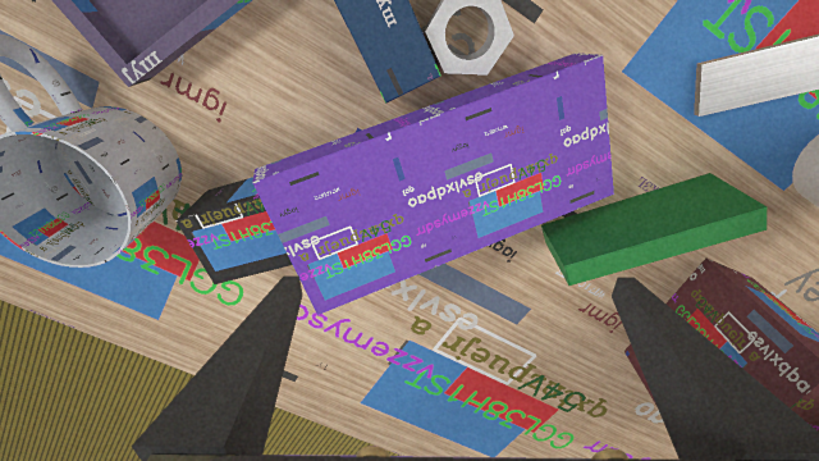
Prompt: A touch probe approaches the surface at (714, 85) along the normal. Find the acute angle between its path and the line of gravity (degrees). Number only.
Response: 0

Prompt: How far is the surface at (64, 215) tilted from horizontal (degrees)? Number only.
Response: 88

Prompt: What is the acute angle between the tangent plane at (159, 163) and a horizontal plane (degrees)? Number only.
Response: 87

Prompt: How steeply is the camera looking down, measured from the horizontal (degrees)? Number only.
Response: 62

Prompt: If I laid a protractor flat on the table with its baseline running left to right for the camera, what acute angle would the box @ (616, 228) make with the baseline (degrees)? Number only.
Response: 20

